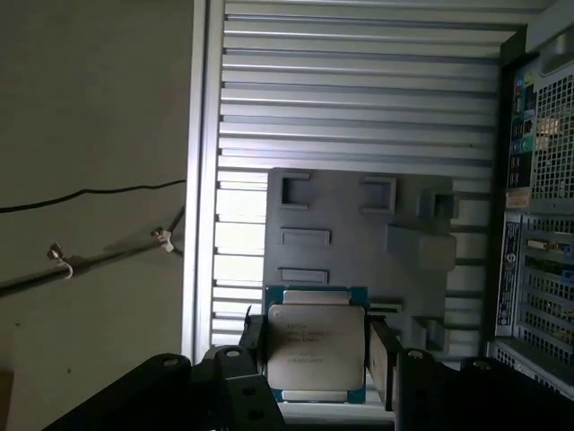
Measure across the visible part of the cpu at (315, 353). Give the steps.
Actual span: about 5.0 cm
Edges: (315, 401), (317, 289)
Span in the image = sqrt((317 - 315)^2 + (401 - 289)^2) = 112 px
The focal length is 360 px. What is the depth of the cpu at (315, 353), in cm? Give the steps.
Distance = focal length * actual span / span in the image = 360 * 5.0 / 112 = 16.1 cm
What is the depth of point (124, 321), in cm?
127.0
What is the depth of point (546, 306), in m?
0.351
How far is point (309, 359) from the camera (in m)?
0.156
